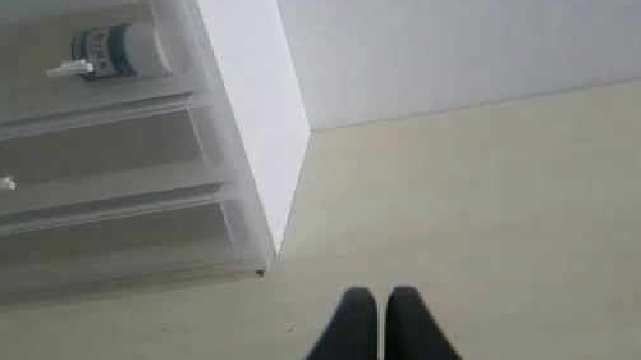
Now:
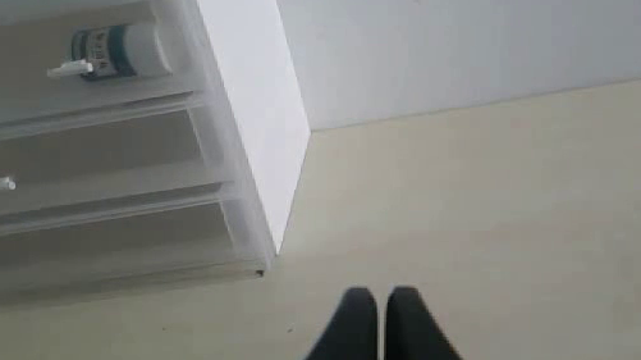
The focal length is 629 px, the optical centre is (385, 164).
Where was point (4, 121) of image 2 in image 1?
[4, 121]
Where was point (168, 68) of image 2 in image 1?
[168, 68]
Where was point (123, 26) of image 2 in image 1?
[123, 26]
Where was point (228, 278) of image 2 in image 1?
[228, 278]
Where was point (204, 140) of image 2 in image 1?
[203, 140]
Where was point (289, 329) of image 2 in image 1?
[289, 330]
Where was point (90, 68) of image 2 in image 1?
[89, 68]
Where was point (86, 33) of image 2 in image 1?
[86, 34]
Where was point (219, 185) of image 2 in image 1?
[219, 185]
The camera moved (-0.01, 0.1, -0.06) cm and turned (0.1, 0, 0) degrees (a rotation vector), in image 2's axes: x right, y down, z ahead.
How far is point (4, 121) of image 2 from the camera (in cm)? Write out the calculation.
Match in image 1: (4, 121)
Lens distortion: small
Without the rotation = (4, 121) rotated by (-0.1, 0, 0) degrees = (4, 122)
Shift in y = 122 - 121 = 1 px, too small to triangulate
Estimated depth ≈ 45.1 cm
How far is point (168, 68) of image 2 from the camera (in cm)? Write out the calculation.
Match in image 1: (168, 68)
Lens distortion: small
Without the rotation = (168, 68) rotated by (-0.1, 0, 0) degrees = (168, 69)
Shift in y = 69 - 68 = 1 px, too small to triangulate
Estimated depth ≈ 42.7 cm
